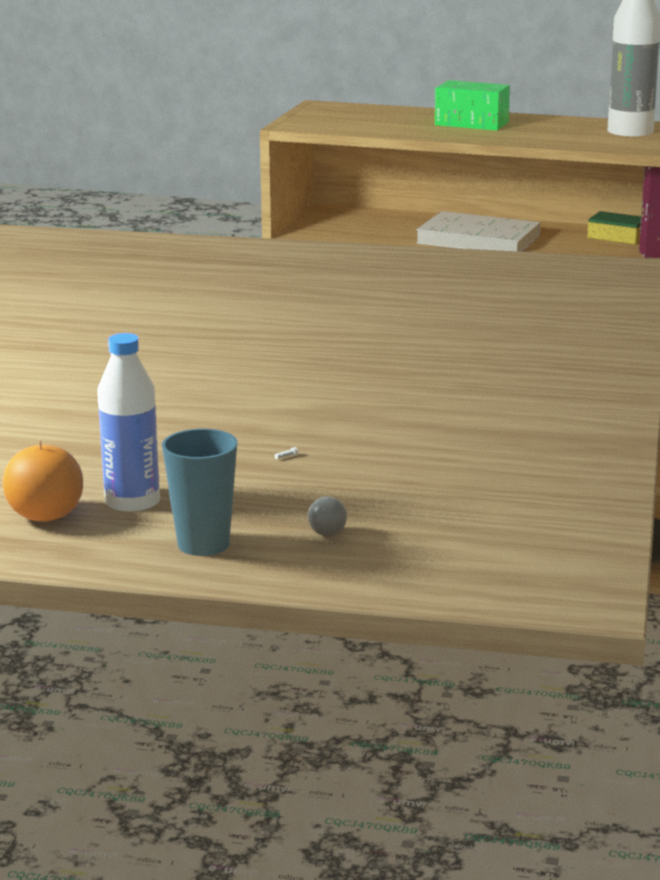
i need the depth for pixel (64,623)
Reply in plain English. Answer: Pixel (64,623) has a depth from the camera of 2.96 m.
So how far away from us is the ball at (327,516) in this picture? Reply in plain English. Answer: The estimated depth of the ball at (327,516) from the camera is 1.72 m.
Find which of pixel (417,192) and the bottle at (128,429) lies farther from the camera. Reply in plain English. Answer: Checking pixel (417,192) against the bottle at (128,429), the farther from the camera turns out to be pixel (417,192).
